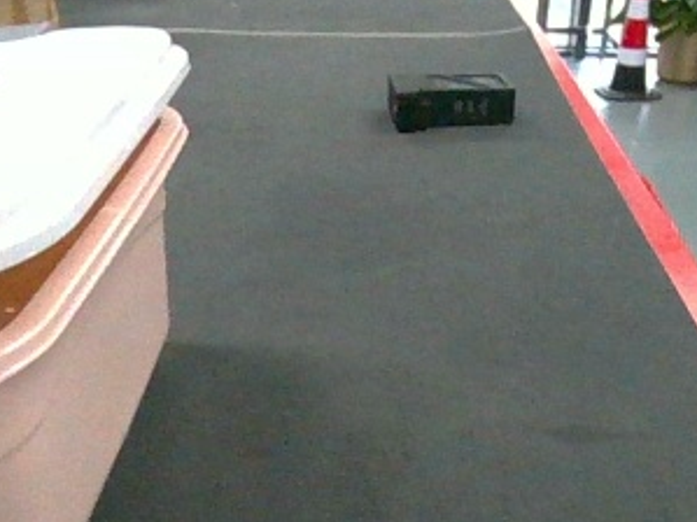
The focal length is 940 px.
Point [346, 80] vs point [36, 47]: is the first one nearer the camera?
No.

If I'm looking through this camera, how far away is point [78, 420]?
Roughly 39.3 centimetres.

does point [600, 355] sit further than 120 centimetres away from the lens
No.

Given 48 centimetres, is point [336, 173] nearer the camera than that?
No.

